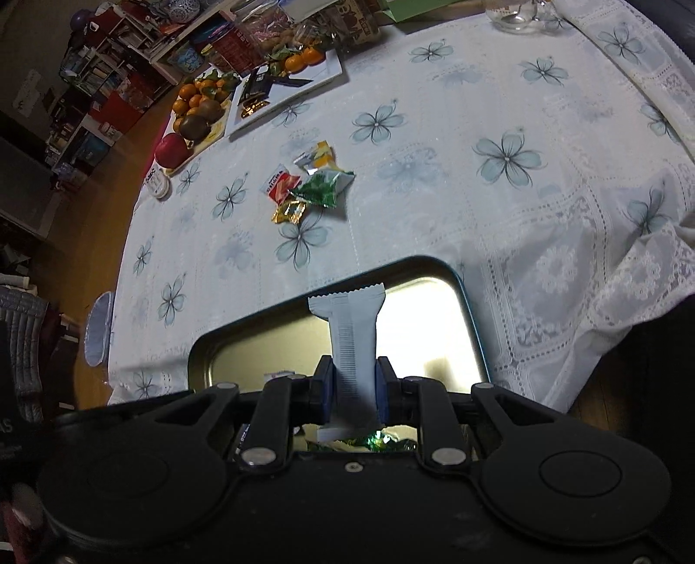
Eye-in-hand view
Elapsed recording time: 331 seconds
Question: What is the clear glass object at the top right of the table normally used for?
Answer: It is normally used for holding drinks or other liquids.

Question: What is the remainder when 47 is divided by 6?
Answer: The remainder is 5

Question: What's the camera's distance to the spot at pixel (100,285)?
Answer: Around 130.7 centimeters

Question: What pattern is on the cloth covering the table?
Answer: The cloth has a pattern of grey-blue flowers on a white background.

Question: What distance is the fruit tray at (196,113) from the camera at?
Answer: Around 58.3 centimeters

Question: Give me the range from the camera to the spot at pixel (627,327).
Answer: Around 19.4 centimeters

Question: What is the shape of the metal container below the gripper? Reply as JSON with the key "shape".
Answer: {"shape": "rectangle with rounded corners"}

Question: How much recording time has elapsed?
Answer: The elapsed recording time is 331 seconds.

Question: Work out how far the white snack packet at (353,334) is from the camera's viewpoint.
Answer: Around 13.8 centimeters

